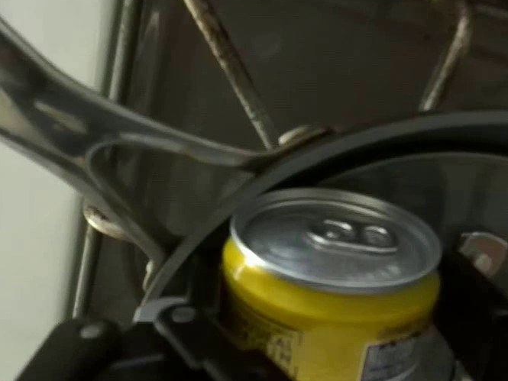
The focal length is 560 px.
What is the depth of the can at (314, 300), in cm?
13.6
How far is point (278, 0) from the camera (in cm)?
20.6
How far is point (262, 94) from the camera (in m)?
0.224
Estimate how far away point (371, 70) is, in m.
0.217
